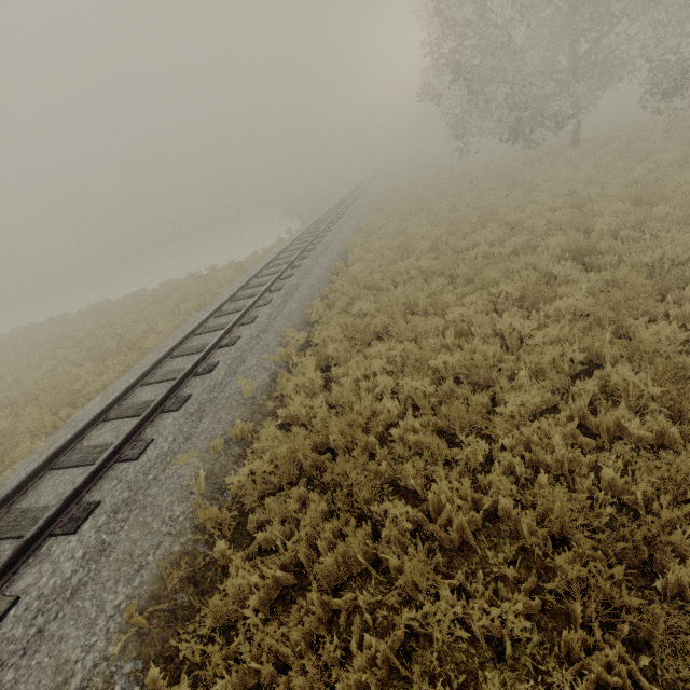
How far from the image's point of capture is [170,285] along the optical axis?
21.3 meters

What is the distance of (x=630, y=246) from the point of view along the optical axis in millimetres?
7820

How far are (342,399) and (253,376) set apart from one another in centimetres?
239

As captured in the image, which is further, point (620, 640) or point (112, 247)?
point (112, 247)

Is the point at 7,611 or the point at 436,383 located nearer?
the point at 7,611

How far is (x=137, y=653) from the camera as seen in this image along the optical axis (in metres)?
3.41

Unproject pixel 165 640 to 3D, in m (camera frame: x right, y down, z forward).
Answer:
(-1.84, 3.04, 3.54)

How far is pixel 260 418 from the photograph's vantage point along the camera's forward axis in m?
6.19

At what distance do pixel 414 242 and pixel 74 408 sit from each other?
12125mm

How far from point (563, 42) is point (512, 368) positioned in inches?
996

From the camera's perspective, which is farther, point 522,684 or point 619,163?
point 619,163

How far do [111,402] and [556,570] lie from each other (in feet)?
27.1

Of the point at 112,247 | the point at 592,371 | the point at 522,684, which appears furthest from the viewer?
the point at 112,247

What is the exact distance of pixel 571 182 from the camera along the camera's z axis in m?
13.2

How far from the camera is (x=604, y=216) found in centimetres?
944

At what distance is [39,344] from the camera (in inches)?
677

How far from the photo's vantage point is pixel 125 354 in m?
13.0

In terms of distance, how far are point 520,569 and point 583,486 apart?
109 cm

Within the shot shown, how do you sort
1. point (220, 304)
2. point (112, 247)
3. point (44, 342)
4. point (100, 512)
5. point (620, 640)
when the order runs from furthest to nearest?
1. point (112, 247)
2. point (44, 342)
3. point (220, 304)
4. point (100, 512)
5. point (620, 640)

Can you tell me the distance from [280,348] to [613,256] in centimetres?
790

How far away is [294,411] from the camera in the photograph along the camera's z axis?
20.4 feet
